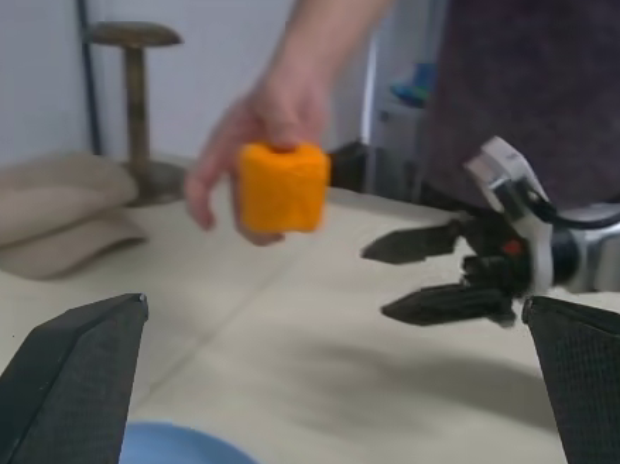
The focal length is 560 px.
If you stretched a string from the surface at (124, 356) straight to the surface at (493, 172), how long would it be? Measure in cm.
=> 31.0
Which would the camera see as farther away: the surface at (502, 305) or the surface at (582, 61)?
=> surface at (582, 61)
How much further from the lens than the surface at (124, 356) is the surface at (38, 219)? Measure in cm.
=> 45.4
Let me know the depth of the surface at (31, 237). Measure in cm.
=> 55.0
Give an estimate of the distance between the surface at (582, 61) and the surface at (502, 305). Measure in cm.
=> 43.5
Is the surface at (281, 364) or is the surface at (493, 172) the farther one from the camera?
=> surface at (281, 364)
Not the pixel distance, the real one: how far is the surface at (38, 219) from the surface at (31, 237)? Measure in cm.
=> 2.3
